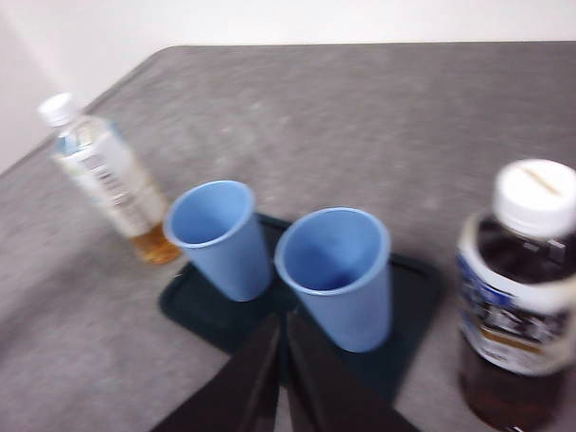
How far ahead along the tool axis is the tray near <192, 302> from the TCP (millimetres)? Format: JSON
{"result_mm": 292}
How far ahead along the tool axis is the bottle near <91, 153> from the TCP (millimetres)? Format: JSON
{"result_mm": 290}
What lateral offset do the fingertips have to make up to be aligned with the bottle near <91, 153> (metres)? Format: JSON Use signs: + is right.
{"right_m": -0.176}
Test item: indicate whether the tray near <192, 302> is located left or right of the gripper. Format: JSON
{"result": "left"}
